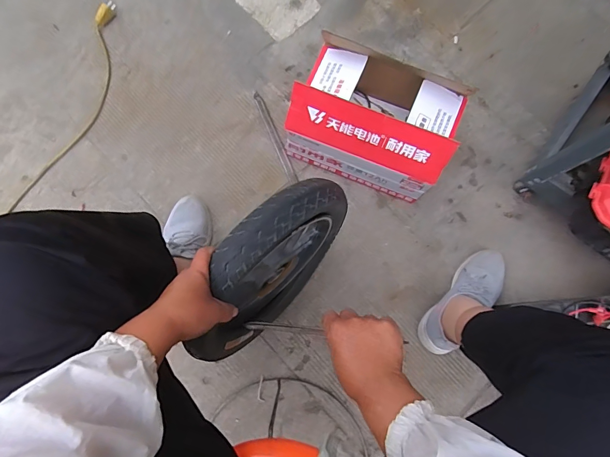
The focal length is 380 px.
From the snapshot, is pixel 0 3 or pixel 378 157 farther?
pixel 0 3

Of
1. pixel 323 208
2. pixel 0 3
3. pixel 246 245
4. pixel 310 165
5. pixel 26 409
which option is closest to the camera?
pixel 26 409

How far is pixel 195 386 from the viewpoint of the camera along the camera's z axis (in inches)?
30.46

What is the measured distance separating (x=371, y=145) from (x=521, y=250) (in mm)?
435

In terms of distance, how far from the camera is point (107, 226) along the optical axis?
51.5cm

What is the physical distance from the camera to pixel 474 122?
915 mm

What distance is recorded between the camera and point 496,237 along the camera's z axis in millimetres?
854

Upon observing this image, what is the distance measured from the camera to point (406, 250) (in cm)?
84.7

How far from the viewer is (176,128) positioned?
88.9cm

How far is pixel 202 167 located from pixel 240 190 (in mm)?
101

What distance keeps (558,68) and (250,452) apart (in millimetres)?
1091

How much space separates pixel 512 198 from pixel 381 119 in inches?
15.81

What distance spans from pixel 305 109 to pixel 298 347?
475mm

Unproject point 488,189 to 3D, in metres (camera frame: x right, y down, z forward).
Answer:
(0.418, -0.089, 0.873)

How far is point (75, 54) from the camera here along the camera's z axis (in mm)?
932

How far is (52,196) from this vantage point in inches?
33.73

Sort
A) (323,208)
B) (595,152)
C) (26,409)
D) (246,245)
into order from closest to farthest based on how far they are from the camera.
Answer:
(26,409) → (246,245) → (323,208) → (595,152)

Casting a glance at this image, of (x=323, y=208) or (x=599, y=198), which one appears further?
(x=599, y=198)

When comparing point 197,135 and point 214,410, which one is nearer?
point 214,410

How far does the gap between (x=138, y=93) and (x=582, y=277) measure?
108.7cm

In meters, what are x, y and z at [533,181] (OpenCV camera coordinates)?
(0.463, -0.096, 0.776)

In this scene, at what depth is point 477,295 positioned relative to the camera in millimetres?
729

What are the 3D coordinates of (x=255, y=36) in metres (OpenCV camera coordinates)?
(-0.123, -0.475, 0.949)
